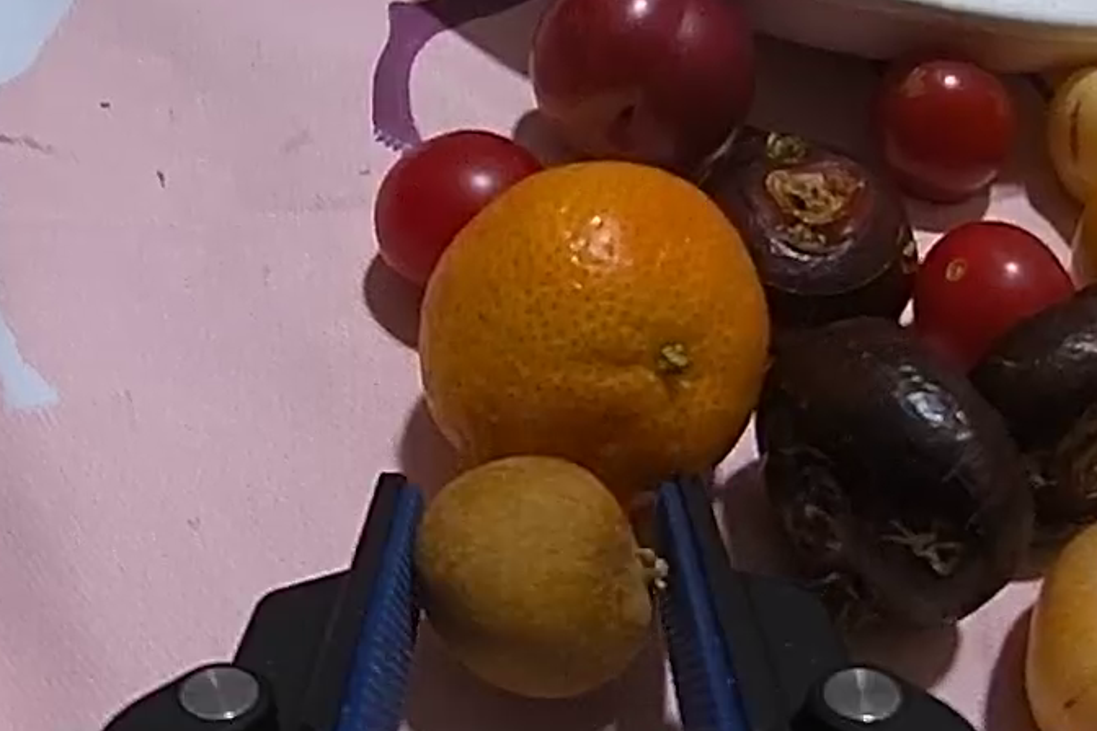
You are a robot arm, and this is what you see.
In the camera image, which way does the gripper travel when it goes straight from the dark fruit at pixel [898, 483] over to the small brown-yellow fruit at pixel [528, 557]: right or left?
=> left
Of the dark fruit at pixel [898, 483] or the small brown-yellow fruit at pixel [528, 557], which would a right-moving sweep hit last?
=> the dark fruit
